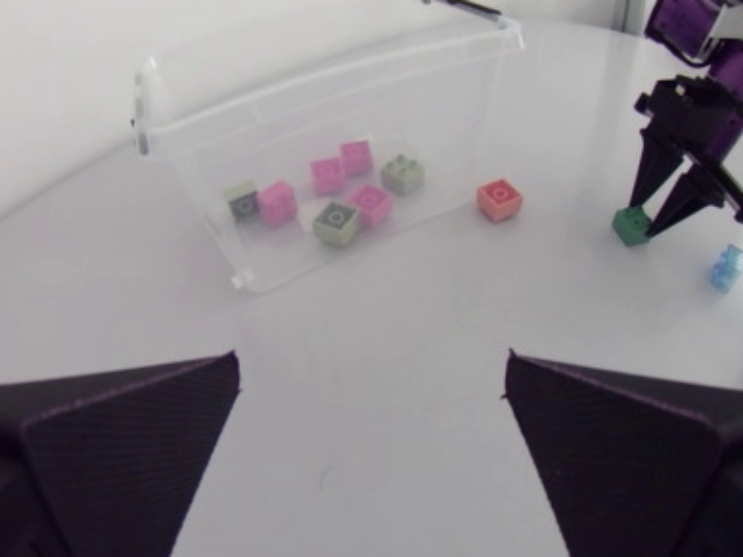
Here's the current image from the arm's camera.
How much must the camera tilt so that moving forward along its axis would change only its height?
40°
